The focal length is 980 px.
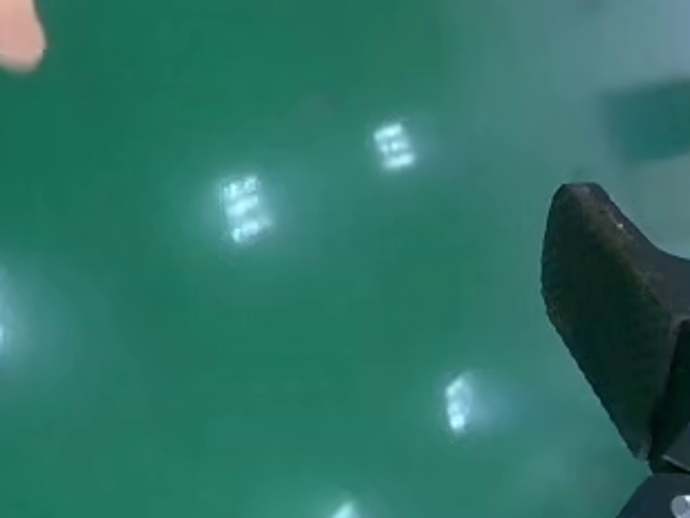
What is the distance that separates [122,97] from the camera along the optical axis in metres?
0.725

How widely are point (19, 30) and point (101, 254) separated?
0.182m

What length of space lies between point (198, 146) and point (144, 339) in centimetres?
17.8

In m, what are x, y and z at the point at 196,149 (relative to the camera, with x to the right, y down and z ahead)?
(-0.124, -0.090, 0.795)

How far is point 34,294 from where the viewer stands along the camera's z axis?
62.2 centimetres

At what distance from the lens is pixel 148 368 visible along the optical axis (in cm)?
70.3

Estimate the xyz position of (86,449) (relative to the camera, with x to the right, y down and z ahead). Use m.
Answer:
(-0.172, 0.126, 0.640)

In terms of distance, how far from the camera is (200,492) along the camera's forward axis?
2.390 ft

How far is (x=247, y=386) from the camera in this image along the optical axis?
2.621ft

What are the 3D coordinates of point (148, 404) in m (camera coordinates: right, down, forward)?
(-0.141, 0.104, 0.697)

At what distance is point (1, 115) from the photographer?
61.9 centimetres

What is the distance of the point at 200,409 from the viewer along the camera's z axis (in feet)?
2.442

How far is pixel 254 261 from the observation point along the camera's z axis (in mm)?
837

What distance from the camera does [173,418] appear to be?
0.716m
